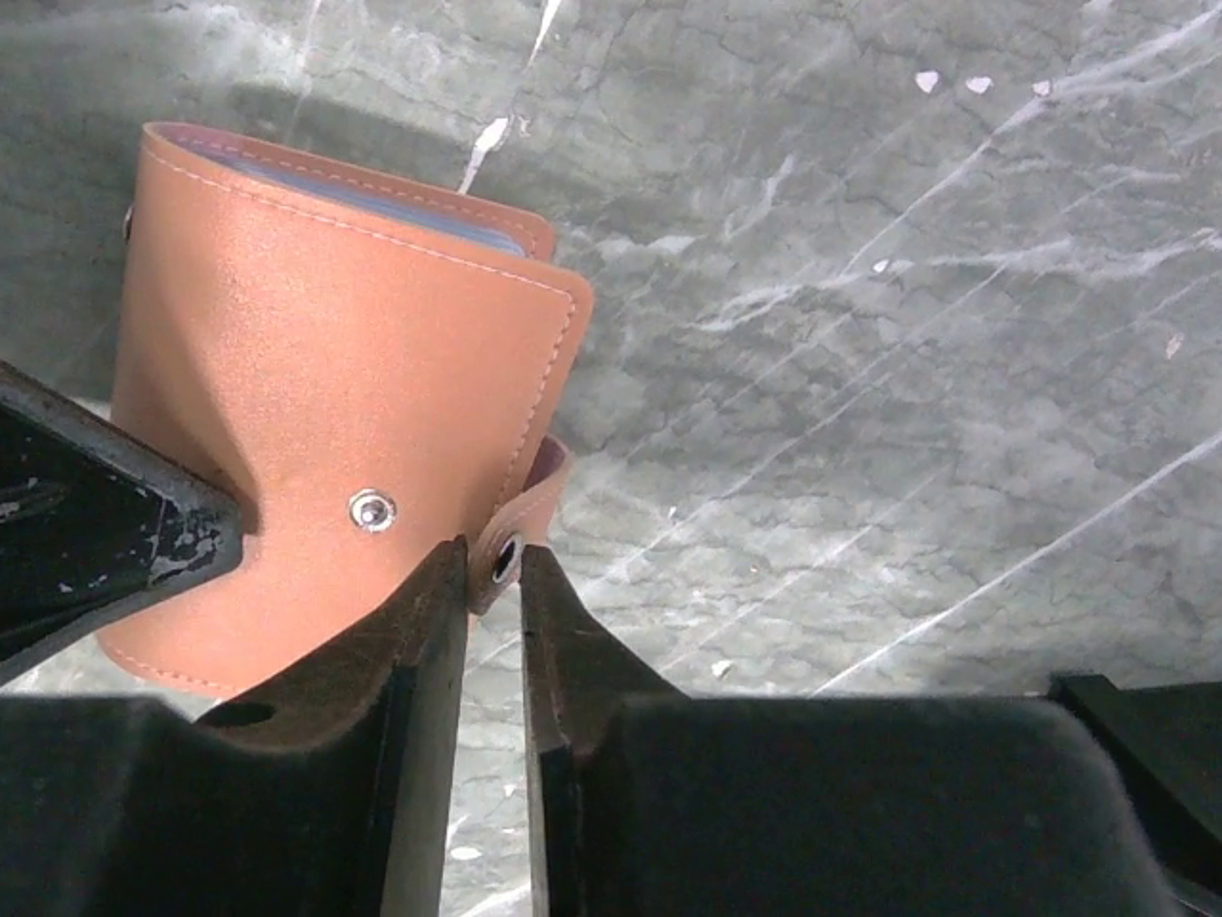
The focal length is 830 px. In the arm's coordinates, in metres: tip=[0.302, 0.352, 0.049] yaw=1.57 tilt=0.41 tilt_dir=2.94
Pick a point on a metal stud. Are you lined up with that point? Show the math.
Metal stud: at (369, 505)
Going straight down, the gripper lands at: (488, 532)
Gap right in the picture ~ -0.022 m
Gap up in the picture ~ 0.007 m
Picture right, in the arm's axes = (cos(yaw), sin(yaw)) = (cos(1.57), sin(1.57)) = (0.001, 1.000)
Picture up, in the arm's axes = (-sin(yaw), cos(yaw)) = (-1.000, 0.001)
Move = gap right * picture right + gap up * picture up = -0.022 * (0.001, 1.000) + 0.007 * (-1.000, 0.001) = (-0.007, -0.022) m
Target = tip + move = (0.302, 0.352) + (-0.007, -0.022) = (0.295, 0.330) m
Length of the move = sqrt((-0.007)**2 + (-0.022)**2) = 0.023 m
Lined up (within 0.02 m)? 0.023 >= 0.02, so no
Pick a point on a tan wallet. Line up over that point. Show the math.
Tan wallet: at (354, 316)
Going straight down, the gripper lands at: (488, 532)
Gap right in the picture ~ -0.021 m
Gap up in the picture ~ 0.043 m
Picture right, in the arm's axes = (cos(yaw), sin(yaw)) = (cos(1.57), sin(1.57)) = (0.001, 1.000)
Picture up, in the arm's axes = (-sin(yaw), cos(yaw)) = (-1.000, 0.001)
Move = gap right * picture right + gap up * picture up = -0.021 * (0.001, 1.000) + 0.043 * (-1.000, 0.001) = (-0.043, -0.021) m
Target = tip + move = (0.302, 0.352) + (-0.043, -0.021) = (0.259, 0.331) m
Length of the move = sqrt((-0.043)**2 + (-0.021)**2) = 0.048 m
Lined up already (within 0.02 m)? 0.048 >= 0.02, so no
